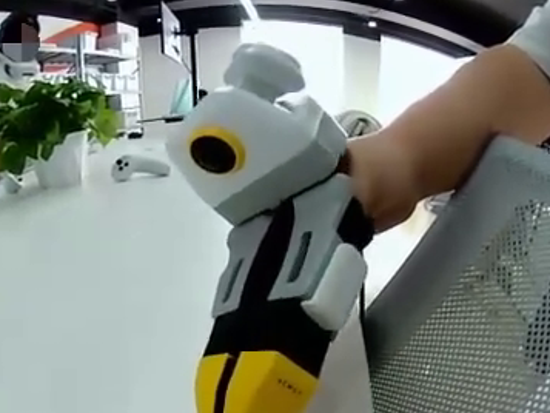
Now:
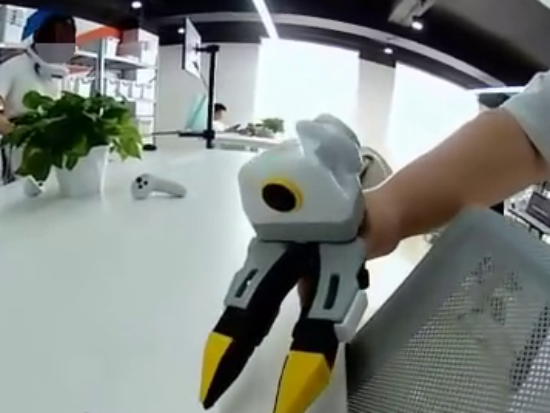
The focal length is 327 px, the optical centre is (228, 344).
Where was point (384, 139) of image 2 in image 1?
[374, 109]
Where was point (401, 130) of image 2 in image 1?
[391, 99]
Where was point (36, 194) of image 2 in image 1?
[16, 191]
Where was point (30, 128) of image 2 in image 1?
[1, 121]
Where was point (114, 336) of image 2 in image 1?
[80, 327]
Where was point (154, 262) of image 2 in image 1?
[132, 241]
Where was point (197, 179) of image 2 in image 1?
hidden
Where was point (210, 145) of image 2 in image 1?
hidden
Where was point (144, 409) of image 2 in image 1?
out of view
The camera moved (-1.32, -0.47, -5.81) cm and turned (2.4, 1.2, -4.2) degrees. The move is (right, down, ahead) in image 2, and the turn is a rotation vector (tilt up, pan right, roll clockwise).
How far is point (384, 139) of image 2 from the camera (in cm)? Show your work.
Match in image 1: (374, 109)
Lens distortion: too large to triangulate
Depth by eye ≈ 388.2 cm
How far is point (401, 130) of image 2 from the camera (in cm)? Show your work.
Match in image 1: (391, 99)
Lens distortion: too large to triangulate
Depth by eye ≈ 361.7 cm
